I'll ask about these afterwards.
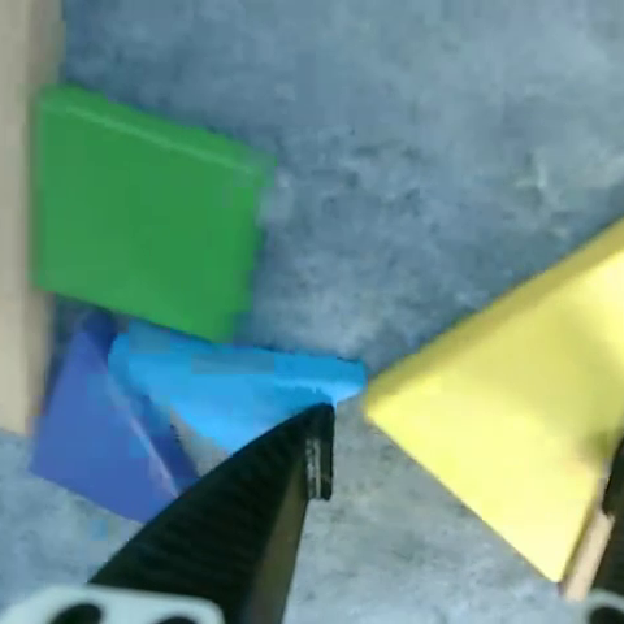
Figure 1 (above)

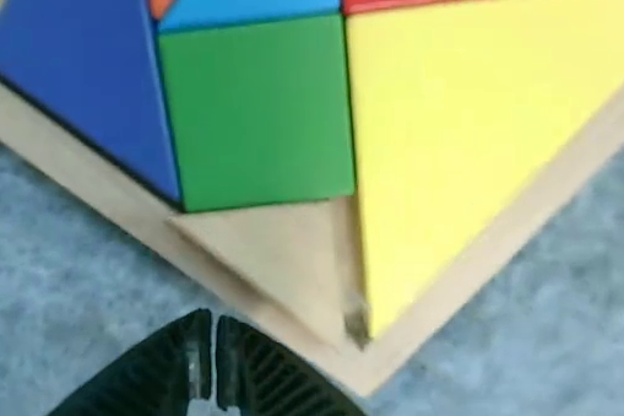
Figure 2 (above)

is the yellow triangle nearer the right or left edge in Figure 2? right
